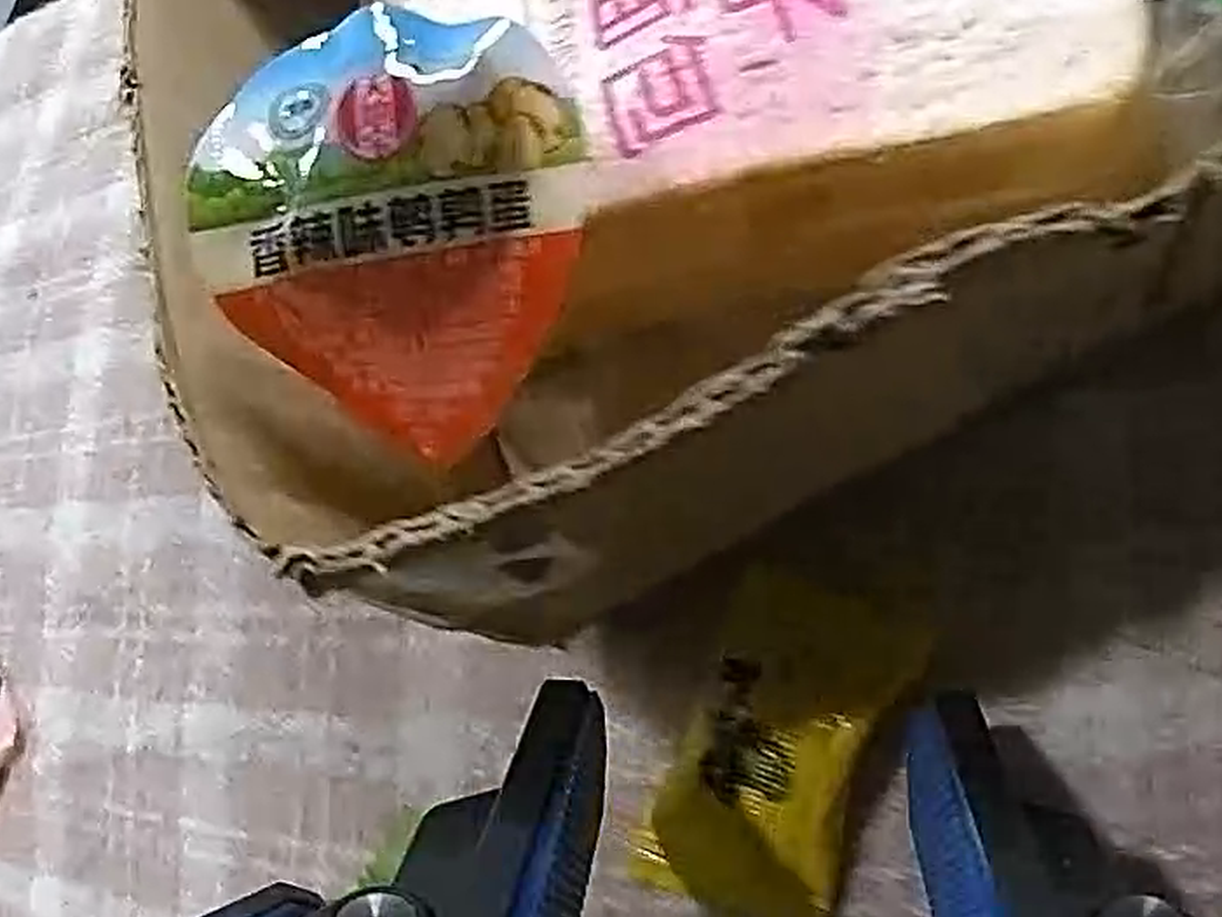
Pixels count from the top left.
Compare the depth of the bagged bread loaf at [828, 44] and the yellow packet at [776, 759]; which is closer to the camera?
The bagged bread loaf is nearer.
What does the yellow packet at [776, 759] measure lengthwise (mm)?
Probably 45 millimeters.
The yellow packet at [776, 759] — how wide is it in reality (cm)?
Roughly 2.2 centimeters.
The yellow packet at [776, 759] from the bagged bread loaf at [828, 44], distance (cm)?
Estimated: 8.5 centimeters.
